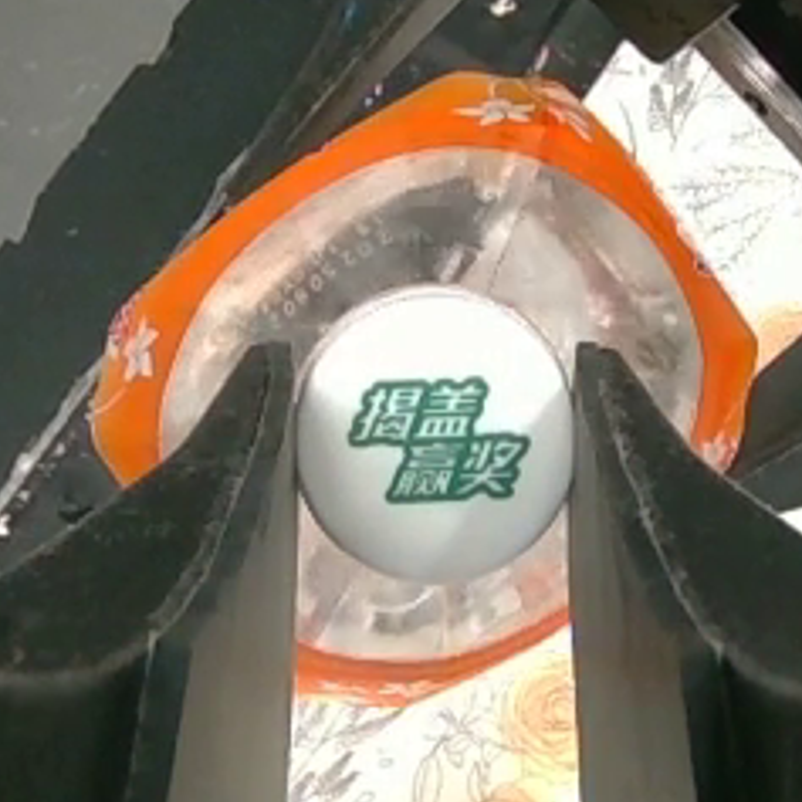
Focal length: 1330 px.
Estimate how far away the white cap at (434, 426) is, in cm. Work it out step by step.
Real size ~ 2.9 cm
Edges: (434, 289), (434, 580)
Size in pixels = 580 - 289 = 291 px
Depth = focal length * real size / size in pixels = 1330 * 2.9 / 291 = 13.3 cm
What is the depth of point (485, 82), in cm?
20.4
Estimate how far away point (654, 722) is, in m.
0.077
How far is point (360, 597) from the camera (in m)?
0.182
